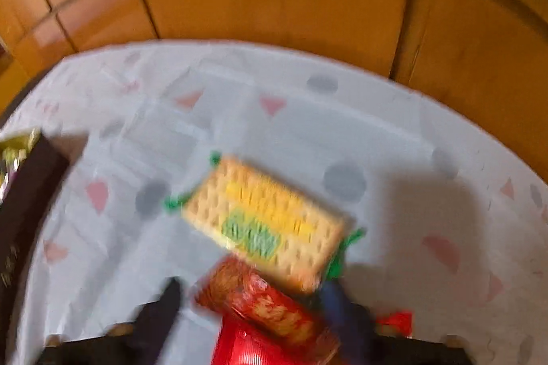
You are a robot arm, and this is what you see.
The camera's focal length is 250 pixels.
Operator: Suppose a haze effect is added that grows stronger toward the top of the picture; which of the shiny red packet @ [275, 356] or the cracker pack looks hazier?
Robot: the cracker pack
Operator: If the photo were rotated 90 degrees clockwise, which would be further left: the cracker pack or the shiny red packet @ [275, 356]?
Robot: the shiny red packet
